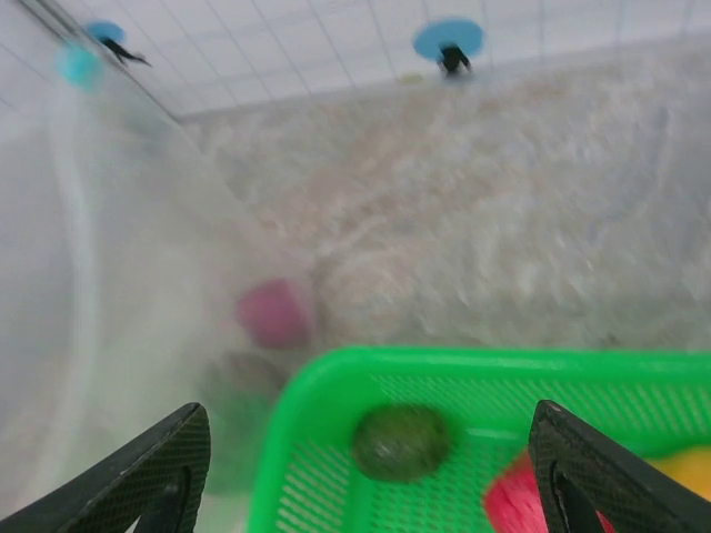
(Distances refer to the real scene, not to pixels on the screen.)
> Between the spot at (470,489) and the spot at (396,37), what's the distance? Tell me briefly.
20.4 in or so.
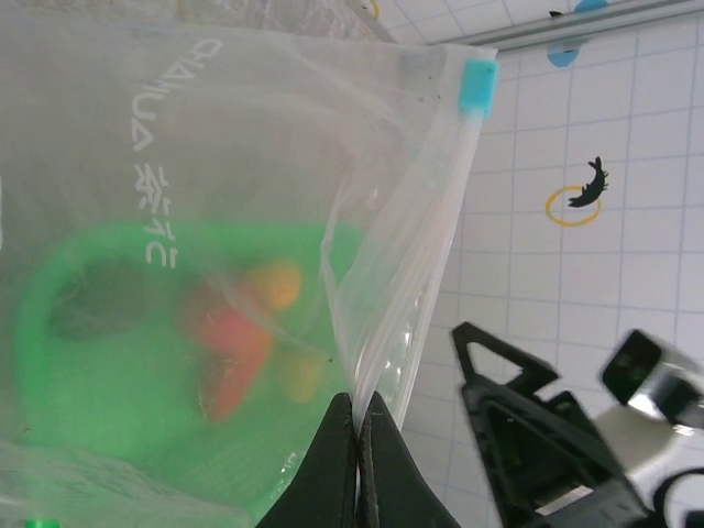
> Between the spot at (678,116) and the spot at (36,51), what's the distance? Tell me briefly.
30.8 in or so.
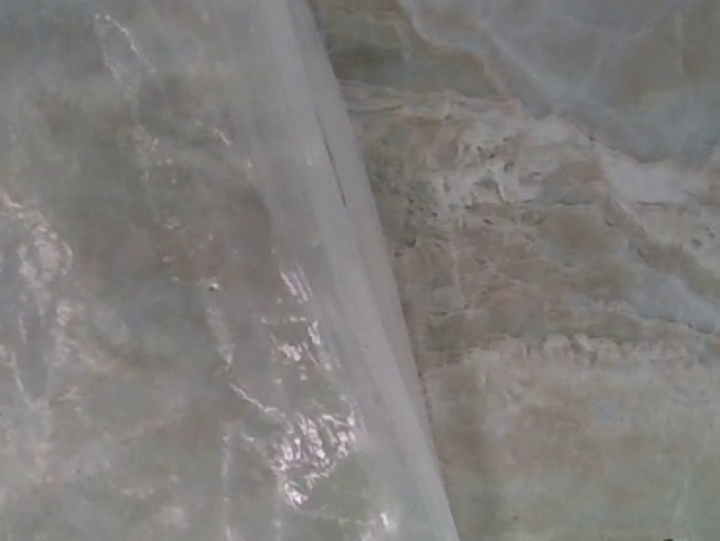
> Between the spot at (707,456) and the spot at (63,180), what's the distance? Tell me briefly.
5.5 in or so.
